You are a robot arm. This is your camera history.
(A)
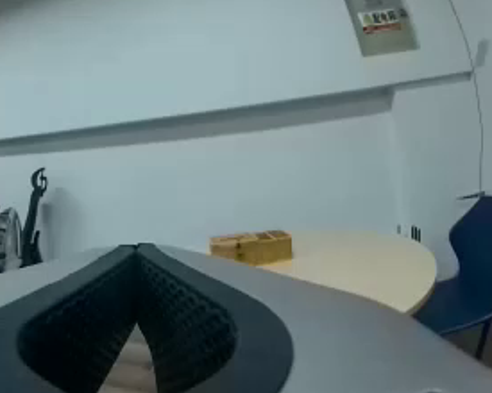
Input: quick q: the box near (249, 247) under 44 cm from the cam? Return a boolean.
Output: false
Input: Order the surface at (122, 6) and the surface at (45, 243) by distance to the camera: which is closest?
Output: surface at (122, 6)
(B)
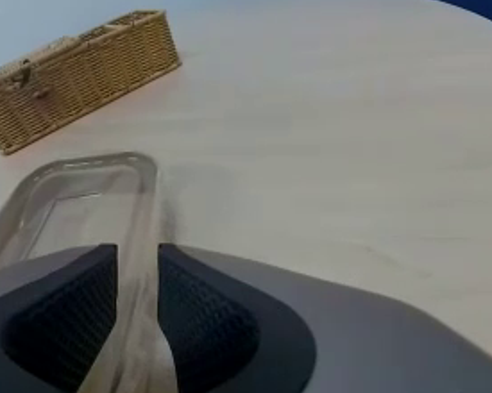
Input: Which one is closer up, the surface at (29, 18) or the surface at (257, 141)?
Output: surface at (257, 141)
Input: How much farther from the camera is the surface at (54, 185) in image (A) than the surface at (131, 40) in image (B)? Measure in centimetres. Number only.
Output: 156
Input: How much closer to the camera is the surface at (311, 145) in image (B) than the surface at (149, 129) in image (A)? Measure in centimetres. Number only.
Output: 155
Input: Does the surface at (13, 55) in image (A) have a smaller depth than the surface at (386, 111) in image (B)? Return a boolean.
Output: false
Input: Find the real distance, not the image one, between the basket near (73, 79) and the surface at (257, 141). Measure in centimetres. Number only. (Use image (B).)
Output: 24
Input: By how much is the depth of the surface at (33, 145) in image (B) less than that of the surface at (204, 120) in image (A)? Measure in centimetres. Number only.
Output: 149
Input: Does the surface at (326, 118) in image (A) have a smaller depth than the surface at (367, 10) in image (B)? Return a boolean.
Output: false
